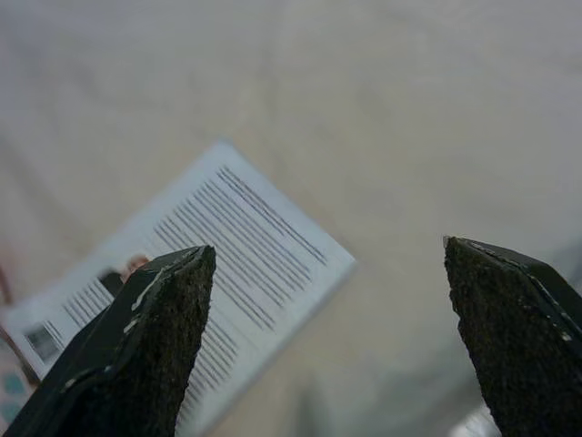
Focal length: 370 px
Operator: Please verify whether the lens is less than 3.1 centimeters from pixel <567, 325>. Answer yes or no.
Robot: No
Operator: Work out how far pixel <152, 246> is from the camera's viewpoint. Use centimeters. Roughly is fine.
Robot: About 27 centimeters.
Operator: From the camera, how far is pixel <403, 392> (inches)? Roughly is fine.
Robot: Maybe 9 inches.
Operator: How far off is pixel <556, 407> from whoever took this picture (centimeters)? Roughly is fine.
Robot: 6 centimeters.
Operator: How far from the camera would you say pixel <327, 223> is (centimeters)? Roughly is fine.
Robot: It's roughly 28 centimeters from the lens.
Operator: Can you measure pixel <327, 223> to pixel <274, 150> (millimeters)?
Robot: I get 87 millimeters.
